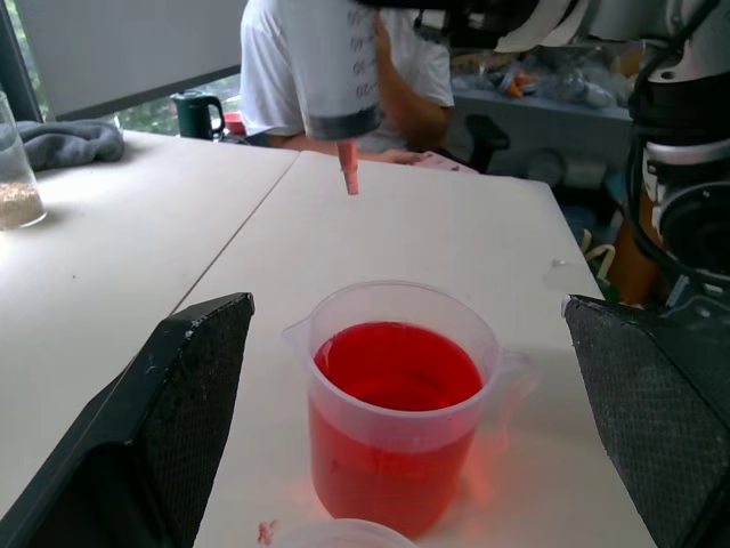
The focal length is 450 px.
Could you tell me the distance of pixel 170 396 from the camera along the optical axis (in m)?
0.064

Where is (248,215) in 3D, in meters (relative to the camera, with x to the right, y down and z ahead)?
(-0.134, -0.071, 0.517)

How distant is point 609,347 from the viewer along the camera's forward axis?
0.270 ft

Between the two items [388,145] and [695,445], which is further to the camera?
[388,145]

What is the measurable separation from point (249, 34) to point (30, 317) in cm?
73.0

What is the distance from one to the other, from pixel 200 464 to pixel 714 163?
0.986 feet

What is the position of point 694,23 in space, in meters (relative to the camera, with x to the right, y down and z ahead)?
(0.167, -0.129, 0.225)

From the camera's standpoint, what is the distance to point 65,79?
36.81 inches

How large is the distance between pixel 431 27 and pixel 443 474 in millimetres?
221

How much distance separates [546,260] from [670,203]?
219mm

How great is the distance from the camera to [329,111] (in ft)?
0.750

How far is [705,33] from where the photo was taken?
225 mm

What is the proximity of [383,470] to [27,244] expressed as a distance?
1.372 ft

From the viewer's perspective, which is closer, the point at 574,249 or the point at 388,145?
the point at 574,249

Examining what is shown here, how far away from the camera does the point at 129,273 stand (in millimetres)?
404

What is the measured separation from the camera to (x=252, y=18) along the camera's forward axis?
85.7cm

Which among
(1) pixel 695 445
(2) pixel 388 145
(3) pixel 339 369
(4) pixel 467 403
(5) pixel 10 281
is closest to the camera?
(1) pixel 695 445

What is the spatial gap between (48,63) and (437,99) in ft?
2.611

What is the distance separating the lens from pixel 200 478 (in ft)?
0.237

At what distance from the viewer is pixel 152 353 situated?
6.9 cm

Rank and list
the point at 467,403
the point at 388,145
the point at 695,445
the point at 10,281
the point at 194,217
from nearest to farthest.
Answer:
the point at 695,445
the point at 467,403
the point at 10,281
the point at 194,217
the point at 388,145

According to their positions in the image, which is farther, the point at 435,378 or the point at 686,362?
the point at 435,378

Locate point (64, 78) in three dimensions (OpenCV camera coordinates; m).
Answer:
(-0.631, -0.419, 0.932)
